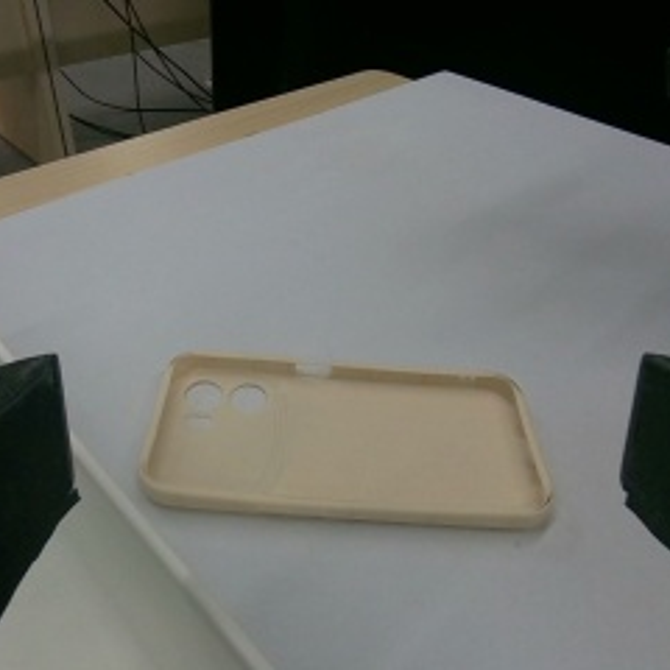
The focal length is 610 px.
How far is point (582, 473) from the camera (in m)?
0.263
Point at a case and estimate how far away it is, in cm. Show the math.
Location: (350, 445)
Edge pixels: (151, 429), (544, 455)
Size in the image = sqrt((544 - 151)**2 + (455 - 429)**2) = 394 px
Real size ~ 17.2 cm
Depth = focal length * real size / size in the image = 610 * 17.2 / 394 = 26.6 cm
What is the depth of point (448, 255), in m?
0.391
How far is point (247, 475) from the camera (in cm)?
25.0
